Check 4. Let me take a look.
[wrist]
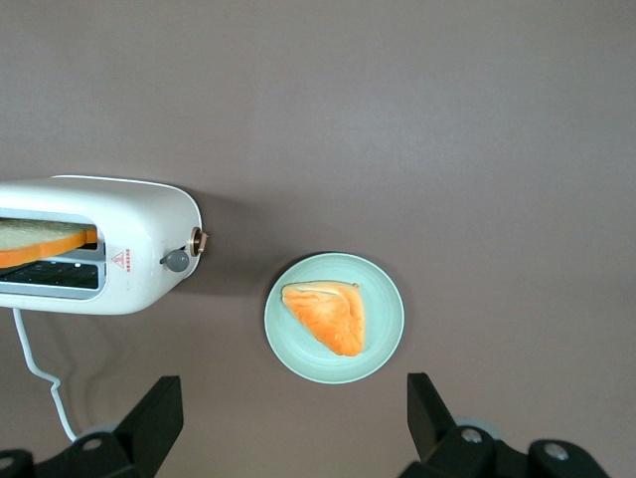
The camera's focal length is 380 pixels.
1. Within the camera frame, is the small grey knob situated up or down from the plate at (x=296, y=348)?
up
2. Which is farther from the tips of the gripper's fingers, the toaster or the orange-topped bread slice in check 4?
the orange-topped bread slice
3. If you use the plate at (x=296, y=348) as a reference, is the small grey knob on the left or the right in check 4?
left
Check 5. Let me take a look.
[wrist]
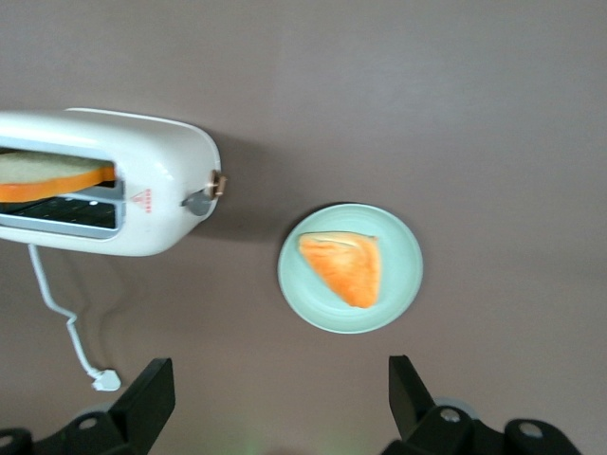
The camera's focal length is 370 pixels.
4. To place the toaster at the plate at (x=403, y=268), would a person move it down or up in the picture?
down
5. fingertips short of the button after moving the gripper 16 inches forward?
no
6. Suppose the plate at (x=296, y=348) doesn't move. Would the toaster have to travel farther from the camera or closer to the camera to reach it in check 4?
farther
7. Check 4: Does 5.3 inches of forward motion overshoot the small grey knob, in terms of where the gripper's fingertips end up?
no
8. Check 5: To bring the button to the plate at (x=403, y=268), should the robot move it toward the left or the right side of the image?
right
